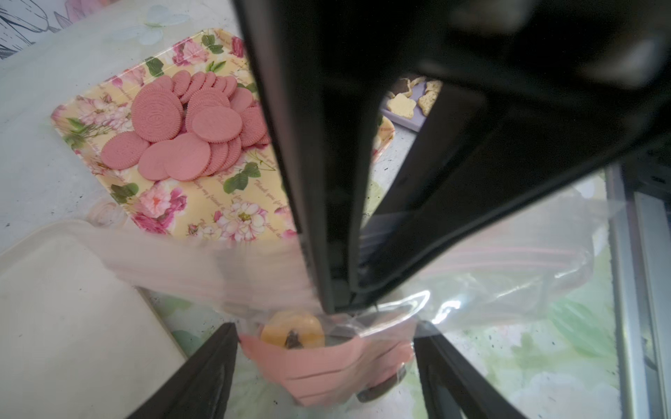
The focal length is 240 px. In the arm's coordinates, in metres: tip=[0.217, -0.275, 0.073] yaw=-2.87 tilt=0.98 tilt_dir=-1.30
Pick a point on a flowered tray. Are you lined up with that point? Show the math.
Flowered tray: pixel (231, 205)
Going straight down, the gripper lands at: (328, 338)
Gap right in the picture ~ -0.082 m
Gap up in the picture ~ 0.093 m
Picture right, in the arm's axes = (cos(yaw), sin(yaw)) = (cos(-2.87), sin(-2.87)) = (-0.963, -0.268)
Picture up, in the arm's axes = (-sin(yaw), cos(yaw)) = (0.268, -0.963)
Move = gap right * picture right + gap up * picture up = -0.082 * (-0.963, -0.268) + 0.093 * (0.268, -0.963) = (0.104, -0.068) m
Target = tip + move = (0.217, -0.275) + (0.104, -0.068) = (0.321, -0.343) m
Distance to move = sqrt(0.104**2 + (-0.068)**2) = 0.124 m
Lined up (within 0.02 m)? 0.124 >= 0.02, so no
